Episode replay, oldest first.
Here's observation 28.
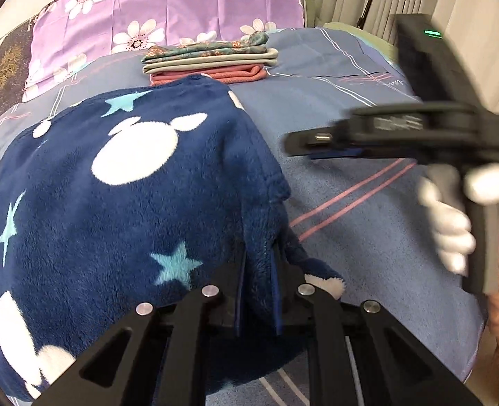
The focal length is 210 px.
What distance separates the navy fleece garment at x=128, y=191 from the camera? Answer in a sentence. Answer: The navy fleece garment at x=128, y=191 sits 112 millimetres from the camera.
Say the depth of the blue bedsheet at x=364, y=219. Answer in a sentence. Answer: Looking through the camera, the blue bedsheet at x=364, y=219 is about 182 millimetres away.
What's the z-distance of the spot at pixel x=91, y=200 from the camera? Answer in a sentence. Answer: From the viewpoint of this photo, the spot at pixel x=91, y=200 is 106 millimetres away.
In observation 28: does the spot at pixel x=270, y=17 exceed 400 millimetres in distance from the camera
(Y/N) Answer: Y.
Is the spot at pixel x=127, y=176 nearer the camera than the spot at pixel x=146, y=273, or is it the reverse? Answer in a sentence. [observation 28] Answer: Of the spot at pixel x=127, y=176 and the spot at pixel x=146, y=273, the shallower in depth is the spot at pixel x=146, y=273.
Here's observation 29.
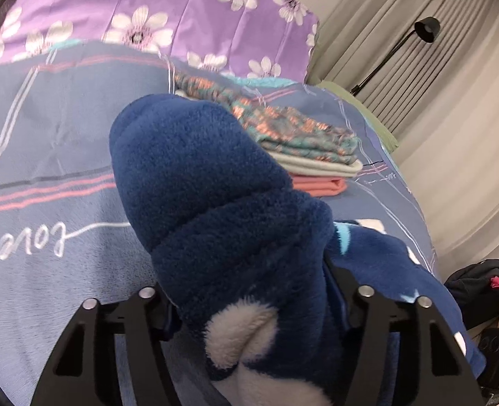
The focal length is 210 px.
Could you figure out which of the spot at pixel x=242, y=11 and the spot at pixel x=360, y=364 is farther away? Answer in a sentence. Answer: Checking the spot at pixel x=242, y=11 against the spot at pixel x=360, y=364, the farther from the camera turns out to be the spot at pixel x=242, y=11.
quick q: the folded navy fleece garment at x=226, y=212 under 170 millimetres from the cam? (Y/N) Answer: Y.
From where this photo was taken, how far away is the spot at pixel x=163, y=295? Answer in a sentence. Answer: The spot at pixel x=163, y=295 has a depth from the camera of 80 millimetres.
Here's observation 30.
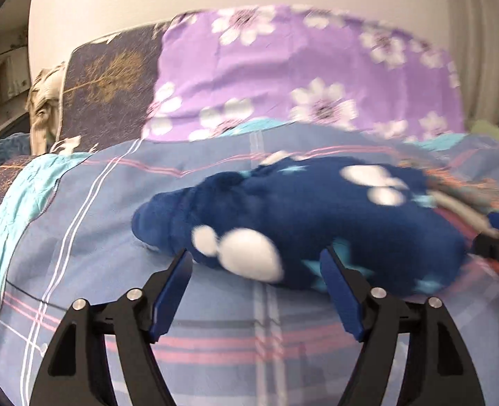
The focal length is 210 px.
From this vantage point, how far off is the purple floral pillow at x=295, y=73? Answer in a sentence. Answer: The purple floral pillow at x=295, y=73 sits 623 millimetres from the camera.
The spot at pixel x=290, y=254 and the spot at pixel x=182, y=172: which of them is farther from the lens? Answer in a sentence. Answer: Of the spot at pixel x=290, y=254 and the spot at pixel x=182, y=172, the one with the larger depth is the spot at pixel x=182, y=172.
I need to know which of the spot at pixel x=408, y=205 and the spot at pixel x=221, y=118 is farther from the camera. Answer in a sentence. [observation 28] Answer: For the spot at pixel x=408, y=205 versus the spot at pixel x=221, y=118, the deeper object is the spot at pixel x=408, y=205.
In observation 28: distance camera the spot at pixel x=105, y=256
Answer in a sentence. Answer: The spot at pixel x=105, y=256 has a depth from the camera of 90 millimetres.
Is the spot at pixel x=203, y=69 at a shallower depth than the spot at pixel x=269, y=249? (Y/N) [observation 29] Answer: N.
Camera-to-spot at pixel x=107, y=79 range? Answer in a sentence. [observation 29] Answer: The spot at pixel x=107, y=79 is at a depth of 264 millimetres.
